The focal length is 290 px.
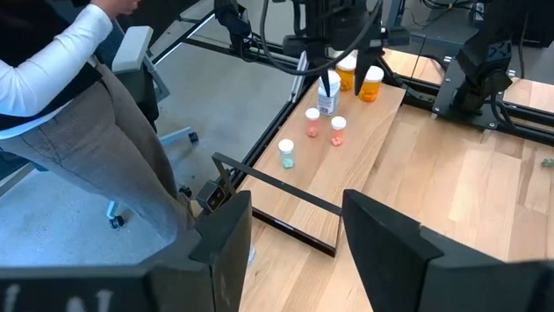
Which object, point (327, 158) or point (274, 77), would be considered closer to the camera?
point (327, 158)

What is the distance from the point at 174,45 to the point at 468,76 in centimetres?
252.0

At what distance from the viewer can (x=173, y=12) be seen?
276.7 cm

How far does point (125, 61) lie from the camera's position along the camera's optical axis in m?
0.983

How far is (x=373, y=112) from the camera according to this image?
23.98 inches

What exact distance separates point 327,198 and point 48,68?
22.60 inches

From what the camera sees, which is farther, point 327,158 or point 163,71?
point 163,71

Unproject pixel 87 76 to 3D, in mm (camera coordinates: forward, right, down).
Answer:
(636, -434, -181)

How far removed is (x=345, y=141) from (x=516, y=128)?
0.360 meters

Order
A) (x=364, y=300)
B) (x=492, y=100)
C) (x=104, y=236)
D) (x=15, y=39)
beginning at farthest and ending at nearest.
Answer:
(x=104, y=236) > (x=492, y=100) > (x=15, y=39) > (x=364, y=300)

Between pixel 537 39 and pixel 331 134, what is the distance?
7.850 ft

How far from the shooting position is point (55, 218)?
62.05 inches

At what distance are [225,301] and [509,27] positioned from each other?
0.614 metres

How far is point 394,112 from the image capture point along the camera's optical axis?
23.76 inches

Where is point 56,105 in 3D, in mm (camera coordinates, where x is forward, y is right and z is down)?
(588, -467, -108)

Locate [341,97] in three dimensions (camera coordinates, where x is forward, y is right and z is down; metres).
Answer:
(0.643, 0.148, -0.132)

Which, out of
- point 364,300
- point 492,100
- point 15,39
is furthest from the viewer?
point 492,100

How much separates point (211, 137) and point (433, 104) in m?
1.427

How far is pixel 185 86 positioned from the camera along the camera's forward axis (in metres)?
2.169

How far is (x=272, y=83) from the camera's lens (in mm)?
2069

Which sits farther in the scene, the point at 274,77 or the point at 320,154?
the point at 274,77

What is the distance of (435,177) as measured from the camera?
552 millimetres

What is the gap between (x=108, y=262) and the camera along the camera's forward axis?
138.3 cm
